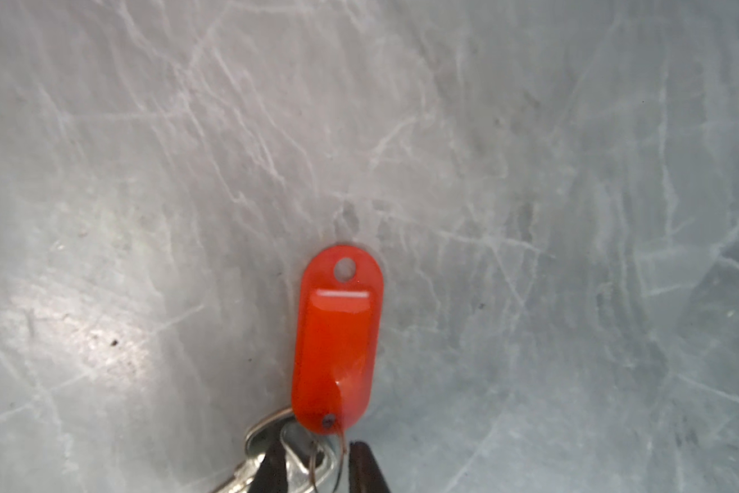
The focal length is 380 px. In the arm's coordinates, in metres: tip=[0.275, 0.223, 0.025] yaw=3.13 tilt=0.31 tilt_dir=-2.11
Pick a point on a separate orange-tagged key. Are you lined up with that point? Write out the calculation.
Separate orange-tagged key: pixel (336, 339)
Where the gripper would land: (306, 433)
Offset right in the picture ~ 0.008 m
Offset up in the picture ~ 0.026 m
Picture right, in the arm's axes = (cos(yaw), sin(yaw)) = (cos(3.13), sin(3.13)) = (-1.000, 0.012)
Picture up, in the arm's axes = (-sin(yaw), cos(yaw)) = (-0.012, -1.000)
Move = offset right * picture right + offset up * picture up = 0.008 * (-1.000, 0.012) + 0.026 * (-0.012, -1.000) = (-0.008, -0.026) m
Goal = tip + move = (0.275, 0.223) + (-0.008, -0.026) = (0.267, 0.197) m
Distance to move = sqrt((-0.008)**2 + (-0.026)**2) = 0.027 m
Lined up (within 0.02 m)? 0.027 >= 0.02, so no
